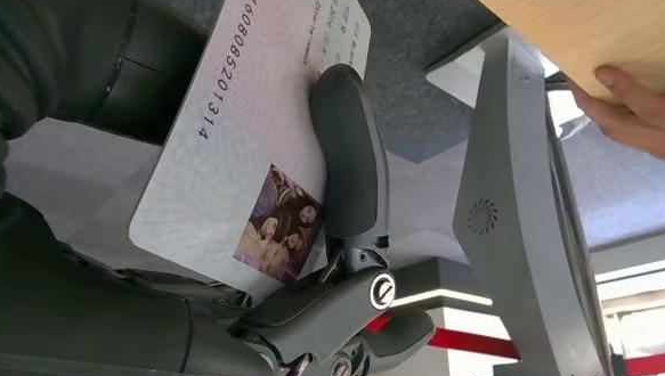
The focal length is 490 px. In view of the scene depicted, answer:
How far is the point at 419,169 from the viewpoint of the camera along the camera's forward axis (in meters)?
2.237

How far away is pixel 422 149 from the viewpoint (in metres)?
2.071

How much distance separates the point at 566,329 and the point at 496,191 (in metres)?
0.369

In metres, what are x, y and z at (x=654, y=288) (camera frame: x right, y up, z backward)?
(2.297, -0.720, -3.395)

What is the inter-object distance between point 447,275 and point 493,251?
2.393m

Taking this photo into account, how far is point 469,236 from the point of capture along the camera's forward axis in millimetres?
1295

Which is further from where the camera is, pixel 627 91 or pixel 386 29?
pixel 386 29

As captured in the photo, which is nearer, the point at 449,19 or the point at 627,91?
the point at 627,91

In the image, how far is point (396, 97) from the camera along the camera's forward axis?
1.724 meters

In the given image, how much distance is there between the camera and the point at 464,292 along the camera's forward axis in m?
3.549

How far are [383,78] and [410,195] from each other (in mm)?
998

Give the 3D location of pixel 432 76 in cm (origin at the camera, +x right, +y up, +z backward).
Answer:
(32.1, 35.4, -155.9)

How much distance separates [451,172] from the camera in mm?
2272

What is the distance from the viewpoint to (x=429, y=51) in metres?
1.507

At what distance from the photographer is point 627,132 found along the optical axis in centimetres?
38.2

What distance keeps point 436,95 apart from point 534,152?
1.562 ft

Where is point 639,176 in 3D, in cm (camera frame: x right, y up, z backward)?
(157.8, 6.2, -246.0)

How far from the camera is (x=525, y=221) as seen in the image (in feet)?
3.896

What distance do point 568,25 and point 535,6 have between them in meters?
0.033

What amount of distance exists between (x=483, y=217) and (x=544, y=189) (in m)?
0.202
